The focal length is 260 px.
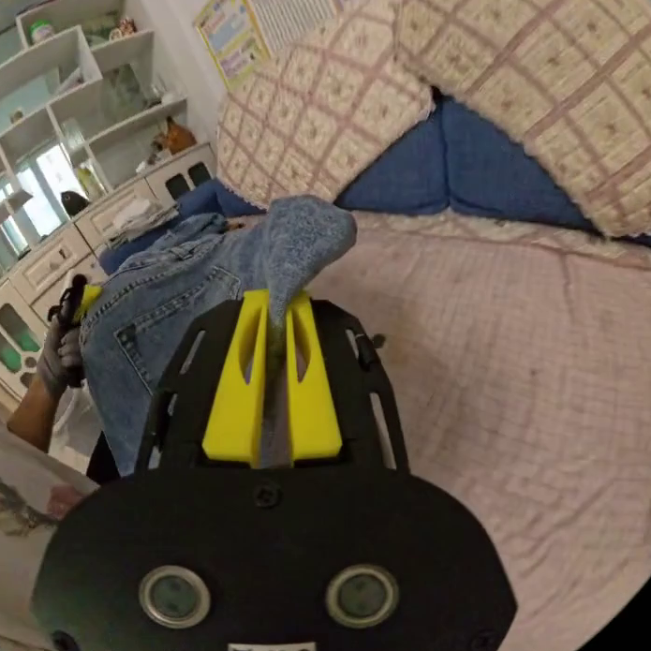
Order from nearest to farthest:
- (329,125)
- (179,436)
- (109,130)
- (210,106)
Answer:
(179,436)
(329,125)
(109,130)
(210,106)

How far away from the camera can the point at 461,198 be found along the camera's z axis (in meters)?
0.580

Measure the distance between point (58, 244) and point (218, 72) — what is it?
1.484 meters

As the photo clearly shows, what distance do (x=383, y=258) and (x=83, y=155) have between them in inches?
72.71

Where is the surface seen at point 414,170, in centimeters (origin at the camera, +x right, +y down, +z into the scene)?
(24.4, -38.9, 58.9)

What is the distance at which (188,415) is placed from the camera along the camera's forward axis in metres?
0.064

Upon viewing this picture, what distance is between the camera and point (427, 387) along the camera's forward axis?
34.7cm

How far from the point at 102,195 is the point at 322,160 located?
150.4 cm

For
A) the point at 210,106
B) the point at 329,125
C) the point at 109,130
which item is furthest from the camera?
the point at 210,106

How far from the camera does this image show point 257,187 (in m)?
0.910

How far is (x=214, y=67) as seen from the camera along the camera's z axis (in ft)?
3.464

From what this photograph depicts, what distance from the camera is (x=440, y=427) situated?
30.3 centimetres

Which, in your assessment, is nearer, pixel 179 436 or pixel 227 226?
pixel 179 436

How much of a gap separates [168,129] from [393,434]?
2.142m

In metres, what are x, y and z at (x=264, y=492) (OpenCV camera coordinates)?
(-0.012, 0.037, 0.050)

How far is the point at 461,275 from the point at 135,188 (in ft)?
5.588

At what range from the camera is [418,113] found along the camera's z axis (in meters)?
0.506

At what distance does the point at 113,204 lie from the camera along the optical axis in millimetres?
1089

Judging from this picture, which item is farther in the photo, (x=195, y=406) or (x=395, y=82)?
(x=395, y=82)

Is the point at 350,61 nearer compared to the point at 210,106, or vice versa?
the point at 350,61

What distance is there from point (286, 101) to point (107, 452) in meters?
1.141

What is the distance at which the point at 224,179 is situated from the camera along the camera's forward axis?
1.028 metres

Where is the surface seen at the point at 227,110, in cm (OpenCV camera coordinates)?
(-42.1, -97.7, 88.4)
